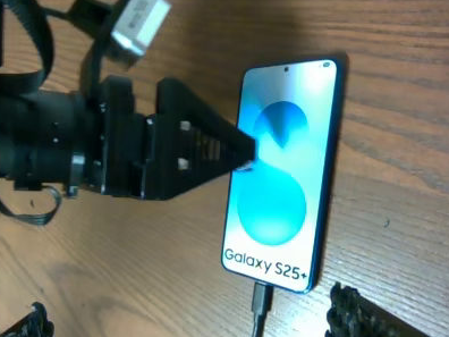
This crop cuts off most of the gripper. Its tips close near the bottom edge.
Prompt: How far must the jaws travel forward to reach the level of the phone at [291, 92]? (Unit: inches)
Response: 7.4 in

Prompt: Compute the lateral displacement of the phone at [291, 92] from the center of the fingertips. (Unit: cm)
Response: 7.6 cm to the right

